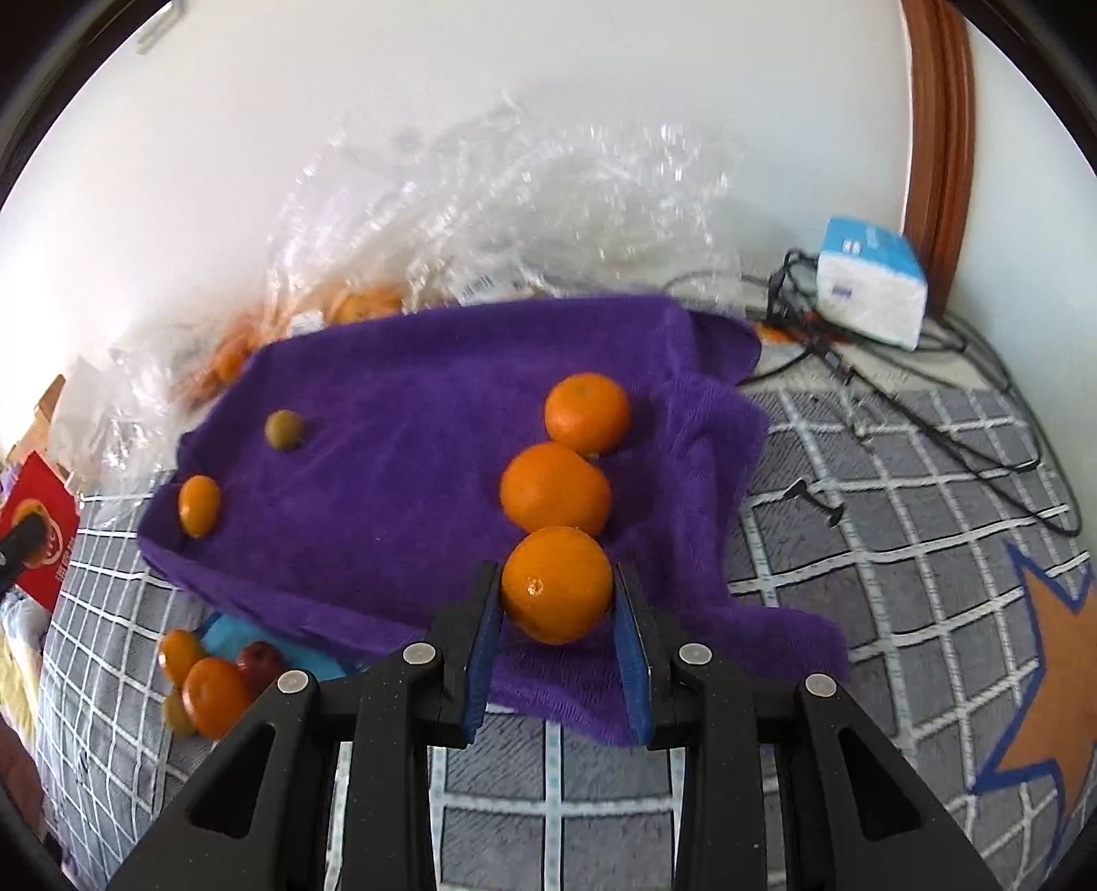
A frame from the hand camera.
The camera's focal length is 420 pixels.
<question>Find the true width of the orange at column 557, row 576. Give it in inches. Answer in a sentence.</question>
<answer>The physical width of the orange at column 557, row 576 comes out to 1.2in.</answer>
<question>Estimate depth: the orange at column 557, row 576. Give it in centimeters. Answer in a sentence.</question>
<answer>In camera coordinates, the orange at column 557, row 576 has a depth of 10.1cm.</answer>
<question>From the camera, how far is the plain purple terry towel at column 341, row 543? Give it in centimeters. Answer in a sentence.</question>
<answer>In this image, the depth of the plain purple terry towel at column 341, row 543 is roughly 18.7cm.</answer>
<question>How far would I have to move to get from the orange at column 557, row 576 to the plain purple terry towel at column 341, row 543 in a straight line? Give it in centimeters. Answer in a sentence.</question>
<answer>Measured point to point, the orange at column 557, row 576 and the plain purple terry towel at column 341, row 543 are 13.7cm apart.</answer>
